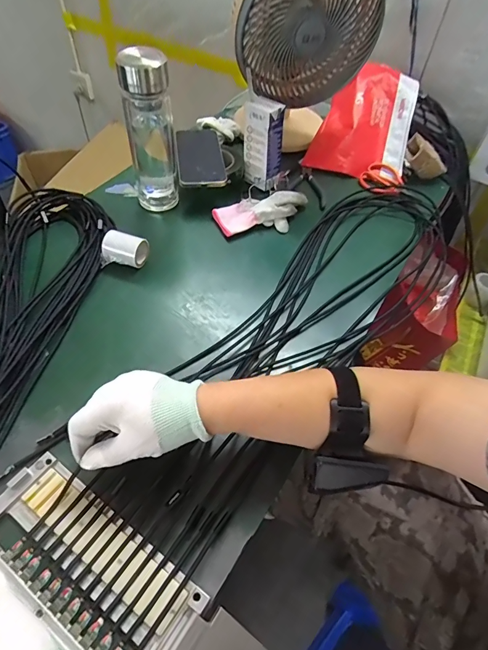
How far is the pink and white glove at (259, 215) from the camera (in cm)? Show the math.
Endpoints: (211, 211), (306, 204)
True size ~ 15.3 cm
Size in the image = sqrt((306 - 211)**2 + (211 - 204)**2) = 95 px
Focal length ~ 390 px
Distance from the camera = focal length * true size / size in the image = 390 * 15.3 / 95 = 62.8 cm
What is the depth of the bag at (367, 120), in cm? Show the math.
Endpoints: (375, 63), (352, 177)
True size ~ 22.0 cm
Size in the image = sqrt((375 - 352)**2 + (177 - 63)**2) = 116 px
Distance from the camera = focal length * true size / size in the image = 390 * 22.0 / 116 = 74.0 cm
